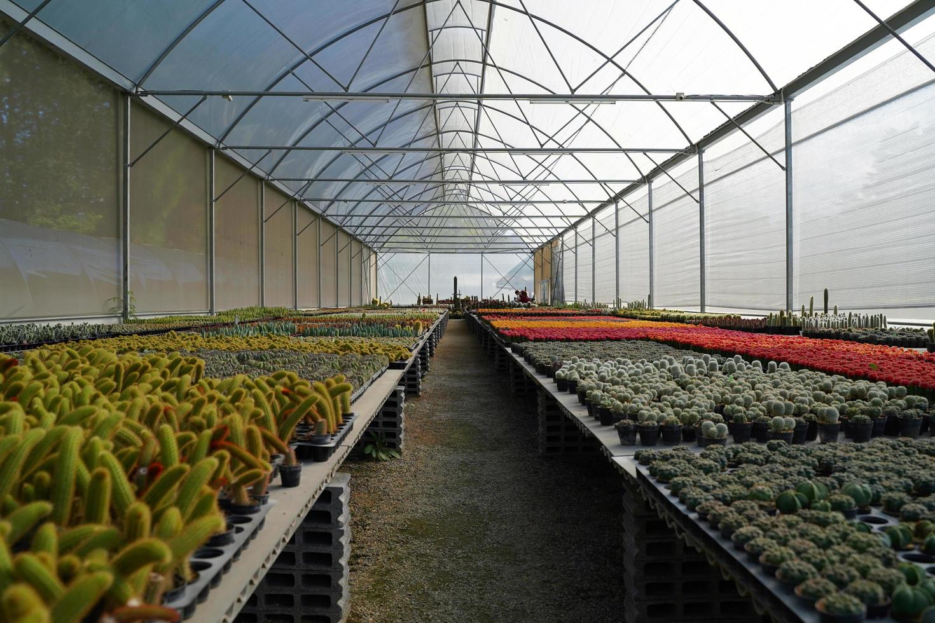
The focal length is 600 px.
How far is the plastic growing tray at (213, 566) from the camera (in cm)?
140.2
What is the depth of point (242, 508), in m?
1.681
